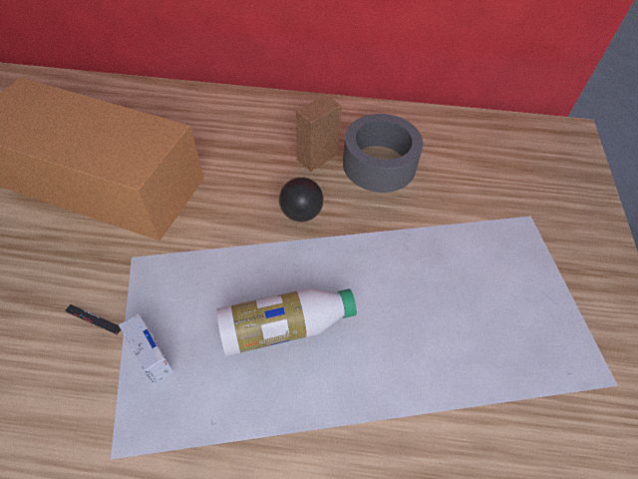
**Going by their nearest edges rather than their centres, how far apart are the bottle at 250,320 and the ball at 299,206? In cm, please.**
10.1

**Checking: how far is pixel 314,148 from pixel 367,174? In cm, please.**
7.9

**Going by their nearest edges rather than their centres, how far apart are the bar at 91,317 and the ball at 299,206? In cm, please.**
22.6

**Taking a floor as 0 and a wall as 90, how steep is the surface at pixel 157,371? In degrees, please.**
90

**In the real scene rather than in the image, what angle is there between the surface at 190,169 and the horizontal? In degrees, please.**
90

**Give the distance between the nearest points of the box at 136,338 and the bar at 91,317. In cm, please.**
1.6

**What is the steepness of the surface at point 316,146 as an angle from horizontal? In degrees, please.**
90

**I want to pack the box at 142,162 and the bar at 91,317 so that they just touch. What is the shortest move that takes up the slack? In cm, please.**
11.3

